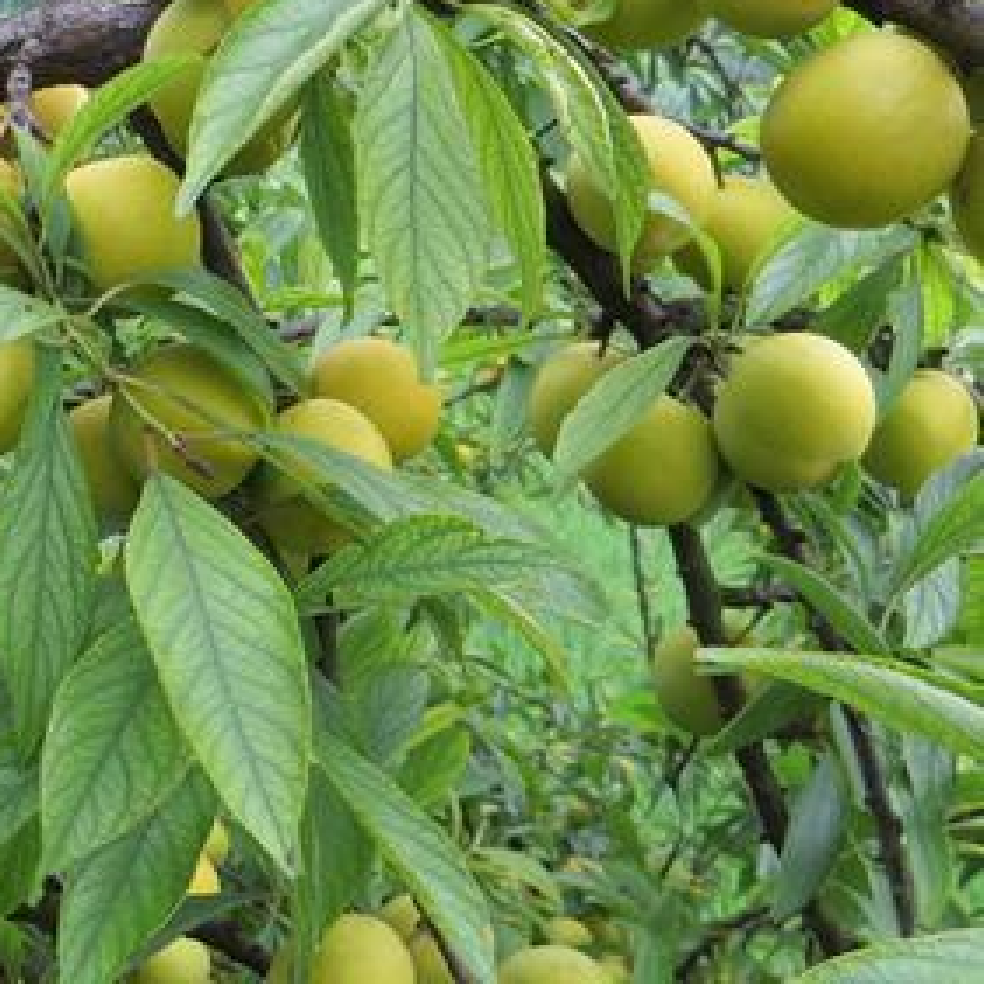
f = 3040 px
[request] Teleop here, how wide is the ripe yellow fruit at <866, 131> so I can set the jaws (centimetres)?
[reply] I'd say 4.6cm.
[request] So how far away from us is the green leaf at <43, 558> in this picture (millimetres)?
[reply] Close to 680mm.
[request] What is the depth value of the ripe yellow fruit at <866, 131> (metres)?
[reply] Its depth is about 0.675m.
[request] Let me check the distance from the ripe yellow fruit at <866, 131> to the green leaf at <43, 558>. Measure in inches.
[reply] It's about 8.1in.
